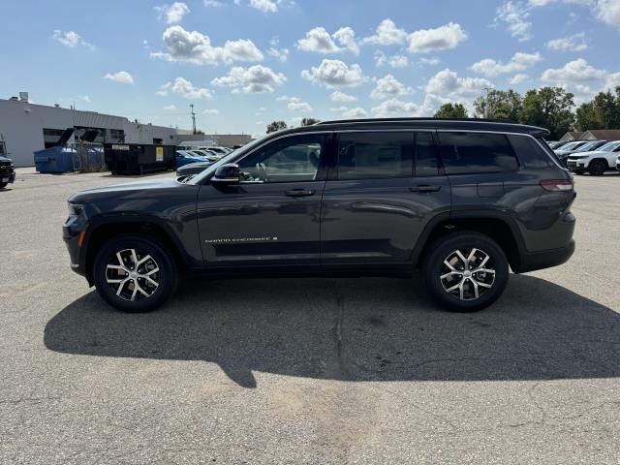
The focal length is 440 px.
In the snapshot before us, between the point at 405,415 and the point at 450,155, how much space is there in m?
2.57

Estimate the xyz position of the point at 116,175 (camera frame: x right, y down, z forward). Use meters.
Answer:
(-11.64, -3.41, 26.56)

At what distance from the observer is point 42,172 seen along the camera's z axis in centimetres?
2975

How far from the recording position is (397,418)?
2.72m

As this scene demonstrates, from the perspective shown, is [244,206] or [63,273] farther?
[63,273]

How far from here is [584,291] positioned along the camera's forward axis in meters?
4.96

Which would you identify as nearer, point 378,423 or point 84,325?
point 378,423

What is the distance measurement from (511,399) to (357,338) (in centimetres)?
130

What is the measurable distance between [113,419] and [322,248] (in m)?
2.26

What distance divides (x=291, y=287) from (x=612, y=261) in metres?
4.60

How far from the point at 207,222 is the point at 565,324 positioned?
3.46m

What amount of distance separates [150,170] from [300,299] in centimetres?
2650

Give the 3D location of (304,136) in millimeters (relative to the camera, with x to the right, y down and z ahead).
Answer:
(-52, -941, 4305)

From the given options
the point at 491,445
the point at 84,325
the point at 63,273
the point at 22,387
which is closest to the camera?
the point at 491,445

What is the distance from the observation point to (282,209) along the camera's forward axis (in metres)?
4.16

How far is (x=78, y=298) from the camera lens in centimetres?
484

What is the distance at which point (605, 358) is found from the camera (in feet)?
11.1

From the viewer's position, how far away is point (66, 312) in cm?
446

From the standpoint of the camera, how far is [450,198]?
418 centimetres

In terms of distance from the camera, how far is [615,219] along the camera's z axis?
9.73 m

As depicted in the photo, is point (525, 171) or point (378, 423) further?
point (525, 171)

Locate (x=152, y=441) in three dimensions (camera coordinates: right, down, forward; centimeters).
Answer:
(-90, 119, 252)

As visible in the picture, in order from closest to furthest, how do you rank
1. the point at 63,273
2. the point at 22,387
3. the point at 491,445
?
the point at 491,445 < the point at 22,387 < the point at 63,273
